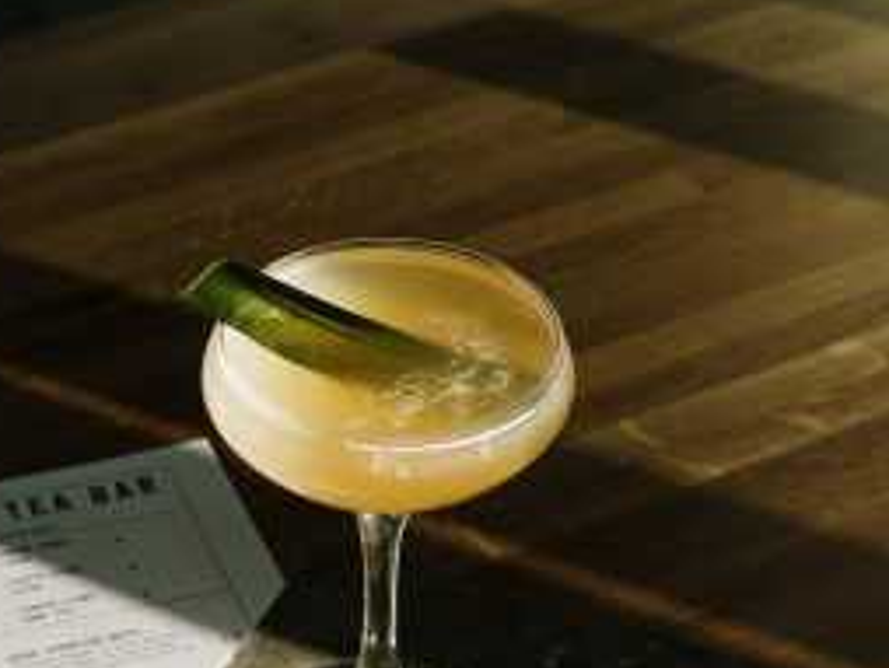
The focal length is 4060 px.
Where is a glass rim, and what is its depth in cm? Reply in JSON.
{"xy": [484, 264], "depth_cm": 106.1}
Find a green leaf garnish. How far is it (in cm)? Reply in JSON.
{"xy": [330, 330], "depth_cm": 102.5}
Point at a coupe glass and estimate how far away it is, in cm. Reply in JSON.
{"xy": [386, 484], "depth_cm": 101.8}
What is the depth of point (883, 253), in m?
1.27
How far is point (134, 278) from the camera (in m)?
1.27
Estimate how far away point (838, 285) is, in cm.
126.1
